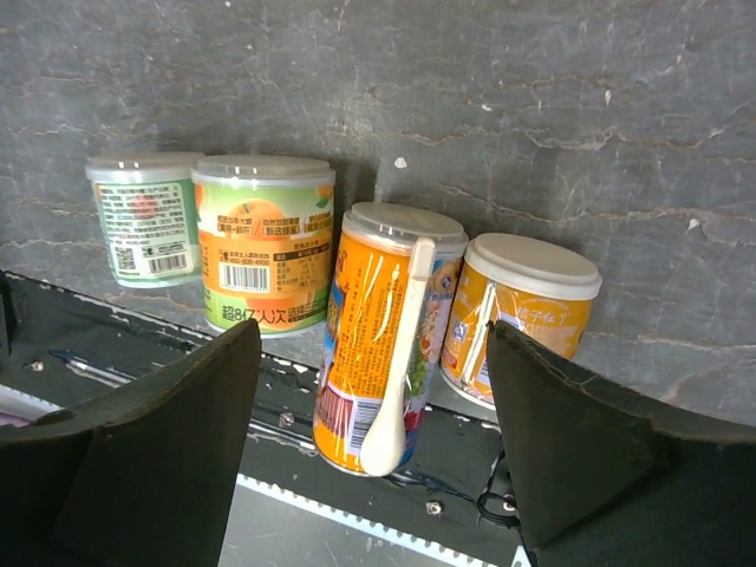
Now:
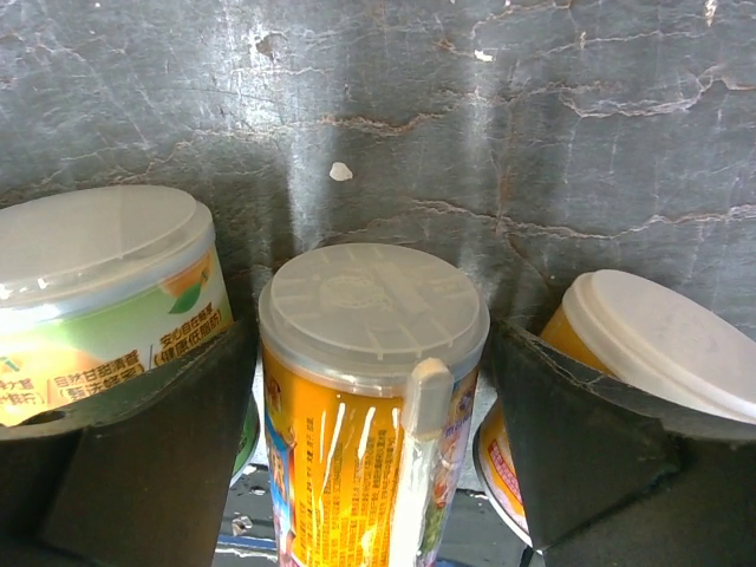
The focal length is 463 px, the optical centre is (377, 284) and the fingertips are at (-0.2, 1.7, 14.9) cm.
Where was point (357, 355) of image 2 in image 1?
[390, 231]
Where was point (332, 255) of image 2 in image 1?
[387, 206]
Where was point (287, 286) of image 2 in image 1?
[360, 205]
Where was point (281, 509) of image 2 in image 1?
[329, 349]
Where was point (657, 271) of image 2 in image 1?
[586, 249]
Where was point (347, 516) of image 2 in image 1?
[368, 343]
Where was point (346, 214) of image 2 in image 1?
[400, 188]
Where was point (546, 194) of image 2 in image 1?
[517, 190]
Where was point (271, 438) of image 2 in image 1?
[333, 298]
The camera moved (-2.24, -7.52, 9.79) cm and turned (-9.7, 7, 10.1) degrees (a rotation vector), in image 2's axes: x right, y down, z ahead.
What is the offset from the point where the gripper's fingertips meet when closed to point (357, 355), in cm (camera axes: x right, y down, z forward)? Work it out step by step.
In image 1: (390, 231)
Lens distortion: small
With the camera's turn undone = (390, 231) rotated by (9.7, -7, -10.1) degrees = (316, 153)
Shift in y = 153 − 355 = -202 px
Pixels from centre = 153 − 284 = -131 px
Depth = (focal length × move down − pixels from centre × move ahead) / shift = (463 × (-7.52) − (-131) × 9.79) / (-202) = (-3481.76 − (-1282.49)) / (-202) = -2199.27 / (-202) = 10.9 cm
Right of the camera = (x − centre x) × depth / focal length = (357 − 377) × 10.9 / 463 = -0.5 cm
Down from the camera = (y − centre y) × depth / focal length = (355 − 284) × 10.9 / 463 = 1.7 cm
From the fingertips = (right, down, depth) − fingertips = (-0.5, 1.7, 10.9) − (-0.2, 1.7, 14.9) = (-0.3, 0.0, -4.0) cm
Would closing now pinch that exact spot? no
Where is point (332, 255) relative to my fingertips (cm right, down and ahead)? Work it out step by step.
In image 1: (387, 206)
Lens distortion: small
With the camera's turn undone = (387, 206) rotated by (9.7, -7, -10.1) degrees = (308, 126)
Shift in y = 126 − 255 = -129 px
Pixels from centre = 126 − 284 = -158 px
Depth = (focal length × move down − pixels from centre × move ahead) / shift = (463 × (-7.52) − (-158) × 9.79) / (-129) = (-3481.76 − (-1546.82)) / (-129) = -1934.94 / (-129) = 15.0 cm
Right of the camera = (x − centre x) × depth / focal length = (332 − 377) × 15.0 / 463 = -1.5 cm
Down from the camera = (y − centre y) × depth / focal length = (255 − 284) × 15.0 / 463 = -0.9 cm
From the fingertips = (right, down, depth) − fingertips = (-1.5, -0.9, 15.0) − (-0.2, 1.7, 14.9) = (-1.3, -2.6, 0.1) cm
Would closing now pinch that exact spot? no
